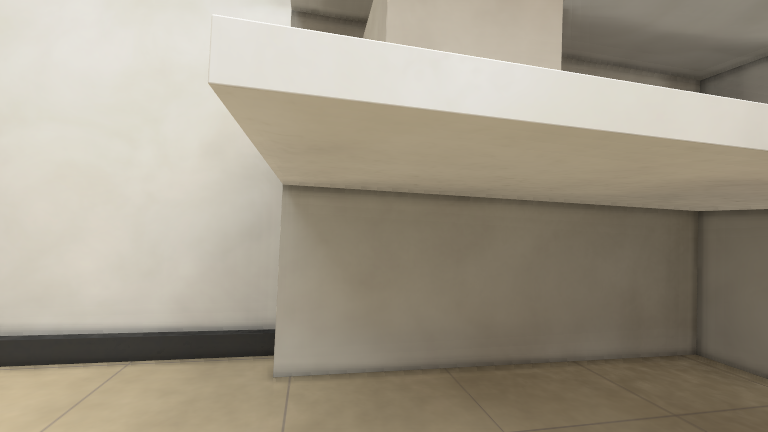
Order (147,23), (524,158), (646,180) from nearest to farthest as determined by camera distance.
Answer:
(524,158) < (646,180) < (147,23)

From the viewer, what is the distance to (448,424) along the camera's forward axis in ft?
2.60

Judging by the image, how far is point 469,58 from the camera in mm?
328

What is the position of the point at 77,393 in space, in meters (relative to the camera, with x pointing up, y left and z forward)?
(-0.461, 0.795, 0.862)

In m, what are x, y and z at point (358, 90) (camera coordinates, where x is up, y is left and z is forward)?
(0.115, 0.023, 0.304)

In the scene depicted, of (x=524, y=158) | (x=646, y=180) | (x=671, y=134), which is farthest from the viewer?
(x=646, y=180)

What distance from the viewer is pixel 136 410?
798 millimetres

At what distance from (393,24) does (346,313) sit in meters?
0.80

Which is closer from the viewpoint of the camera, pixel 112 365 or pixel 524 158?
pixel 524 158

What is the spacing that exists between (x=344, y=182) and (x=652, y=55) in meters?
1.22

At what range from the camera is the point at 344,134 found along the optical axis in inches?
16.40

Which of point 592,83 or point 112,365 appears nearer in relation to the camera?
point 592,83

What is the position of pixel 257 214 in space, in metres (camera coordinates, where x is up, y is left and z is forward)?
(0.005, 0.453, 1.191)

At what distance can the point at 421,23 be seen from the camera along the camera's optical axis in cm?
58.4

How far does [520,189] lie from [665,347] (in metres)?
1.03

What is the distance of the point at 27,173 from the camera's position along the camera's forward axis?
1046 mm

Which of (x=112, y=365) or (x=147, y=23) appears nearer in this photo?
(x=112, y=365)

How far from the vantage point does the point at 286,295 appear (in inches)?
39.58

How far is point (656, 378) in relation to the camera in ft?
3.61

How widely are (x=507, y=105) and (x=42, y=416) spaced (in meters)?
1.15

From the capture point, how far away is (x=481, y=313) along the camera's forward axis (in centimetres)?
114.2

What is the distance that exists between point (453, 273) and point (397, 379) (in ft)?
1.24

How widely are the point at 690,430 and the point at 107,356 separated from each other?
1639 millimetres
